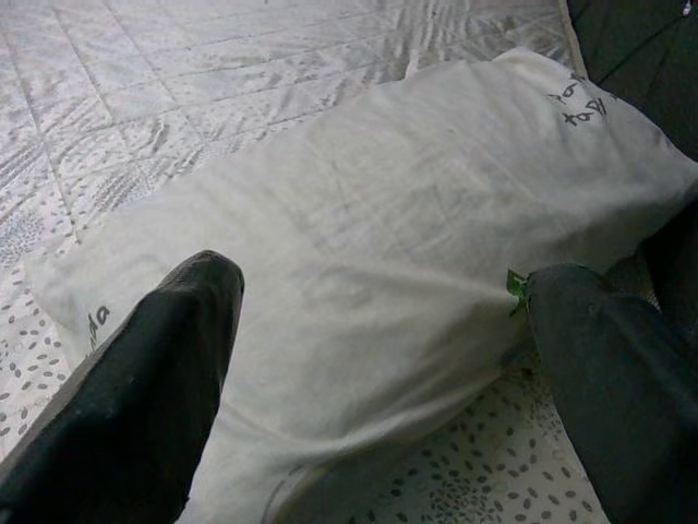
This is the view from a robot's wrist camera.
Question: depth of the surface at (606, 63)
Round it.
Answer: It's roughly 74 centimeters from the lens.

Question: farther from camera: the surface at (396, 45) or the surface at (597, 103)?
Answer: The surface at (396, 45) is the farther one.

Question: I'd like the distance from the camera to the surface at (575, 276). Round it.
Answer: It's about 9 centimeters away.

Question: Is the separation between the surface at (542, 187) and the camera under 76 centimeters? Write 1 for yes and 0 for no.
Answer: 1

Question: Camera distance of the surface at (656, 300)? Round it.
Answer: That's 50 centimeters.

